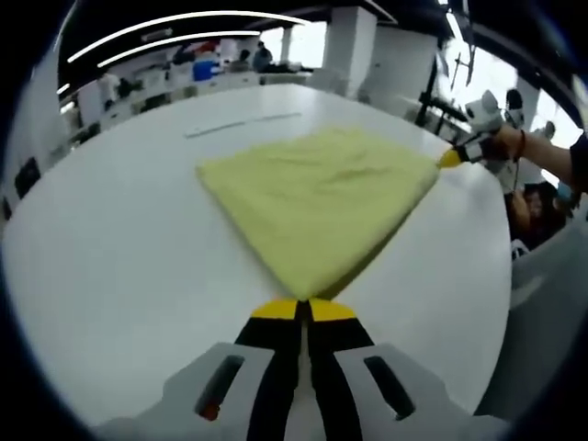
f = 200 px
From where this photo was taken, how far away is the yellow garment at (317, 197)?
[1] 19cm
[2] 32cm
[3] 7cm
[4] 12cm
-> [1] 19cm
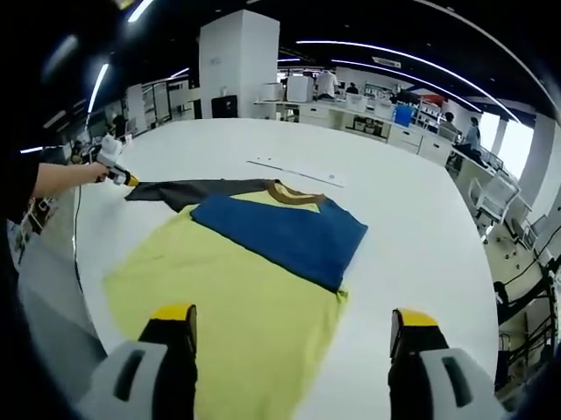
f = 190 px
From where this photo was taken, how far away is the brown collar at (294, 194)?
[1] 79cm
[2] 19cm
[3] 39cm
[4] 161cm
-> [3] 39cm
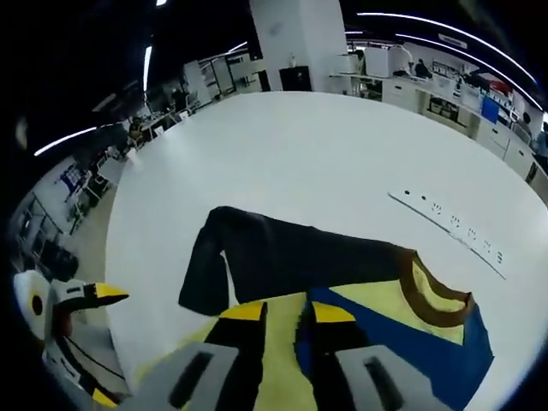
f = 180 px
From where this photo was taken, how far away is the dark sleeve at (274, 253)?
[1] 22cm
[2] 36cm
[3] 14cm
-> [1] 22cm
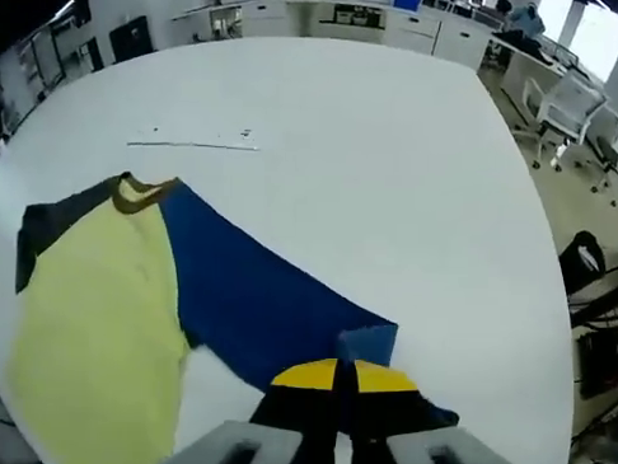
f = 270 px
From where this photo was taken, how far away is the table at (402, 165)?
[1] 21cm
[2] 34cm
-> [2] 34cm
